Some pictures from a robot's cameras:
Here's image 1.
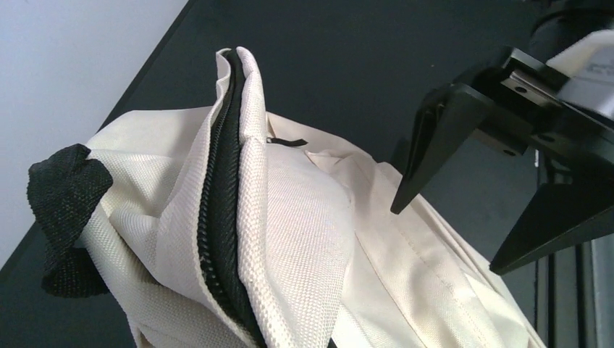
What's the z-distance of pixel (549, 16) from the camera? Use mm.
185mm

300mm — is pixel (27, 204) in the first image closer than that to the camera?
No

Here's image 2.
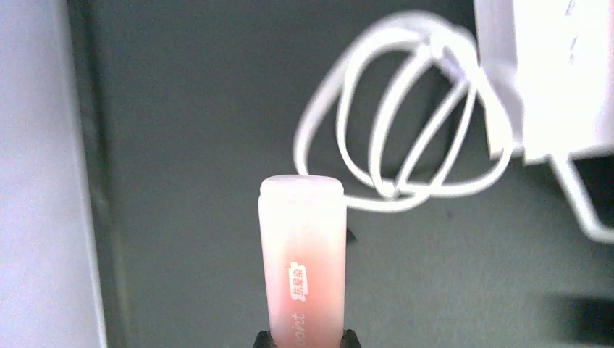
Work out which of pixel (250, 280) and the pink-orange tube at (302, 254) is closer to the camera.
The pink-orange tube at (302, 254)

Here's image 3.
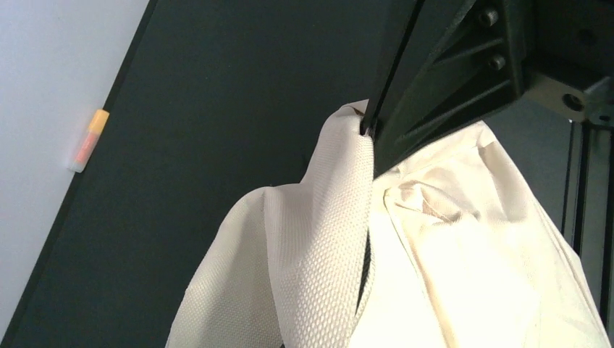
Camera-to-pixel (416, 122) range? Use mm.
133mm

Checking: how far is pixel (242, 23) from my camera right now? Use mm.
543mm

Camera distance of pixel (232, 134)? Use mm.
491mm

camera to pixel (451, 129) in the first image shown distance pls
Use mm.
173mm

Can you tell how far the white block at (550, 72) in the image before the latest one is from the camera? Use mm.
124mm

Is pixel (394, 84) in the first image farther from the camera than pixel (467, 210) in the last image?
Yes

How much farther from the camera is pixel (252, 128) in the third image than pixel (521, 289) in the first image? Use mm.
117mm

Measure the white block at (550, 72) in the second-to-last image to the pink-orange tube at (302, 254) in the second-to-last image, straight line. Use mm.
123mm

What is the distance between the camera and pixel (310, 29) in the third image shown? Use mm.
511mm

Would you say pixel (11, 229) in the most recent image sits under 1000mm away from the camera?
Yes

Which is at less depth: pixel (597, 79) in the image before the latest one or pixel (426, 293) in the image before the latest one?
Pixel (597, 79) in the image before the latest one

